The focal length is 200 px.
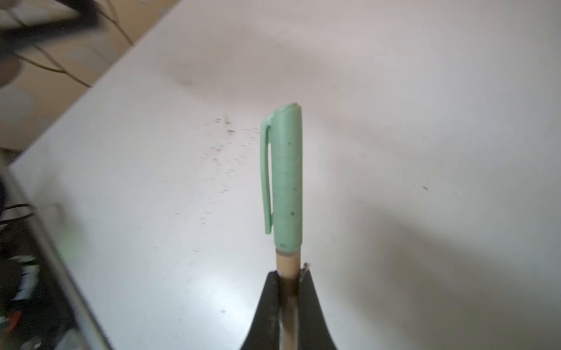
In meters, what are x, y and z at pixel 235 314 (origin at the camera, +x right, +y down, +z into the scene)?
(-0.054, 0.139, 0.201)

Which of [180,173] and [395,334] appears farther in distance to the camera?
[180,173]

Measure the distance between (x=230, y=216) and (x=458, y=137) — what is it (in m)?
0.279

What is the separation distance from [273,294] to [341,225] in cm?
15.1

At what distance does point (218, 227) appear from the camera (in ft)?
0.783

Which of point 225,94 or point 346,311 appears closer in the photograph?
point 346,311

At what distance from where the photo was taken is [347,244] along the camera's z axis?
0.204 meters

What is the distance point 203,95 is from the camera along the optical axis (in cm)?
32.6

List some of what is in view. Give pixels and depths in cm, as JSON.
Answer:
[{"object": "mint cap", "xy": [285, 169], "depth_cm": 7.8}, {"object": "tan pen", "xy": [287, 260], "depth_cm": 8.6}]

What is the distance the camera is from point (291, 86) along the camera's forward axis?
0.973 feet

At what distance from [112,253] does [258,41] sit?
0.372 meters

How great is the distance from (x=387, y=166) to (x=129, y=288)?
33.2cm

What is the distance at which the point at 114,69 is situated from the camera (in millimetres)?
403

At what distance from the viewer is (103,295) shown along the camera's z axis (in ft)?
0.774

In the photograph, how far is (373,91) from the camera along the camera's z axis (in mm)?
266

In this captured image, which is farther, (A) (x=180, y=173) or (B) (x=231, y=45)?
(B) (x=231, y=45)

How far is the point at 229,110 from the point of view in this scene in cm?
30.3

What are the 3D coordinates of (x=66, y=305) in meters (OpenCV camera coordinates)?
(-0.261, 0.150, 0.232)
